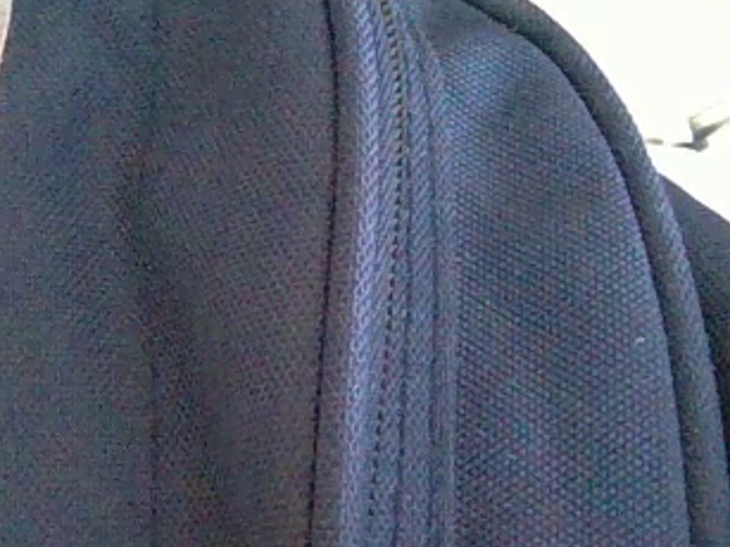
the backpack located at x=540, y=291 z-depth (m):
0.120
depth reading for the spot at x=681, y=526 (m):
0.110
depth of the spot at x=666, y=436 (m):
0.114
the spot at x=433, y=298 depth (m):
0.107
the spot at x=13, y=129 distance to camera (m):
0.116
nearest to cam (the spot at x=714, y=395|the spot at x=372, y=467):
spot at x=372, y=467
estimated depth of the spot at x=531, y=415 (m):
0.112
